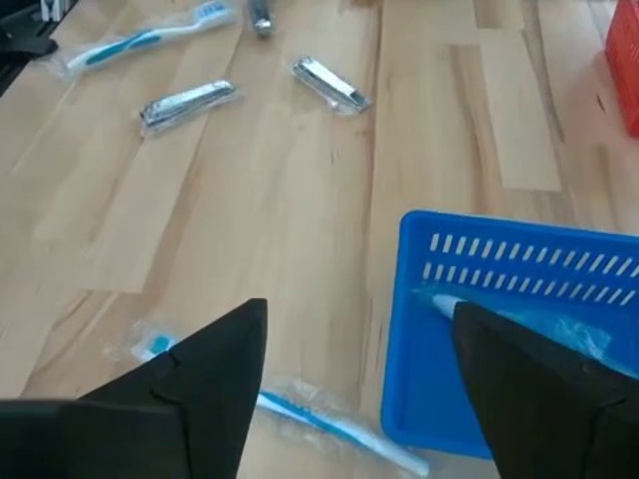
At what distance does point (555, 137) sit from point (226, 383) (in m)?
0.340

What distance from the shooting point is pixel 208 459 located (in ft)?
0.229

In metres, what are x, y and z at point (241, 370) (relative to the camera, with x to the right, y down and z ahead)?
(-0.015, 0.025, 0.084)

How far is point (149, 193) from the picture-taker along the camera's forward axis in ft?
1.033

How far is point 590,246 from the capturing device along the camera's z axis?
0.216 meters

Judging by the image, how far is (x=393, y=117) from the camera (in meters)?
0.350

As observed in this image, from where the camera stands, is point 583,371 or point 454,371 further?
point 454,371

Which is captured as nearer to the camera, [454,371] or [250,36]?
[454,371]

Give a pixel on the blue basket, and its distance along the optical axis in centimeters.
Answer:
(425,386), 22.8 centimeters

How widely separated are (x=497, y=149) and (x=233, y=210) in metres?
0.202

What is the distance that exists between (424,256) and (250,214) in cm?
12.4

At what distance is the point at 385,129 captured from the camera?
34.2 centimetres

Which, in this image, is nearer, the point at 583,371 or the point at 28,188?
the point at 583,371

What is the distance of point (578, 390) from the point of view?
0.061m

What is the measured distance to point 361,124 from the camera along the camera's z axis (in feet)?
1.139

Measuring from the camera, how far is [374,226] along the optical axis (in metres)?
0.290

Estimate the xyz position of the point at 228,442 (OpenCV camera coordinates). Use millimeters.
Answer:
(-17, 37, 79)

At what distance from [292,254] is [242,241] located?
35 mm
